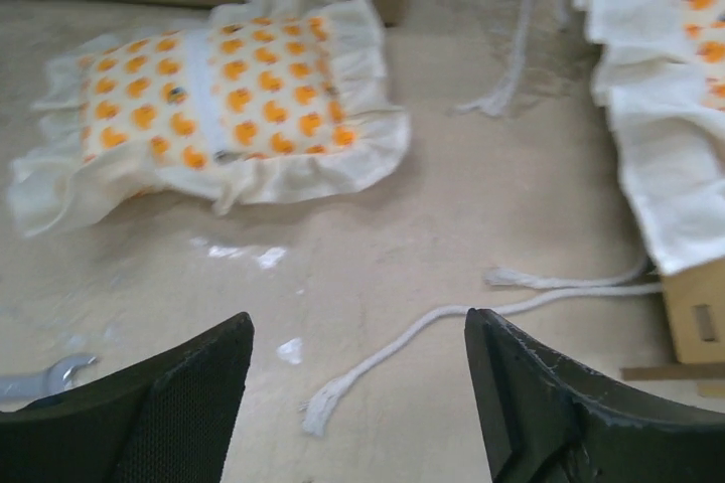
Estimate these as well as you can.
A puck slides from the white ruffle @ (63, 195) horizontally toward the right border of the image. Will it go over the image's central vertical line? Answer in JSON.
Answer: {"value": "yes"}
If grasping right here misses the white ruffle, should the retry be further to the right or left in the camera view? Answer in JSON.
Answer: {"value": "left"}
